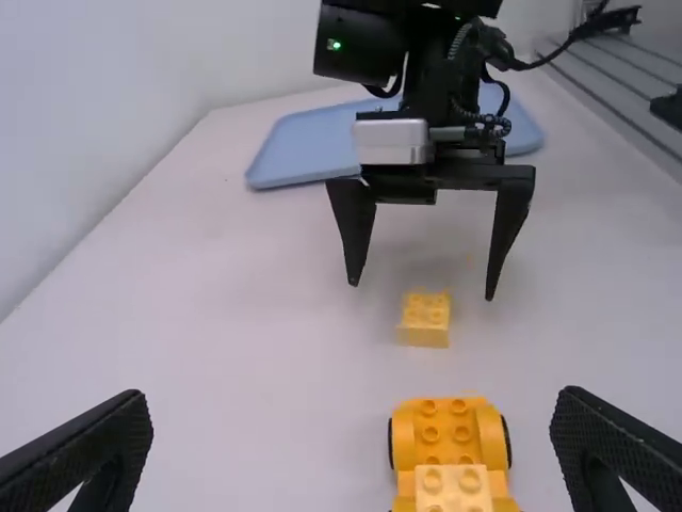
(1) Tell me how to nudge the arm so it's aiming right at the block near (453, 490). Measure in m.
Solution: right: 0.044 / down: 0.095
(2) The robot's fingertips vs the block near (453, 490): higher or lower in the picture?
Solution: higher
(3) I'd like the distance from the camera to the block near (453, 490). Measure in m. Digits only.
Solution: 0.179
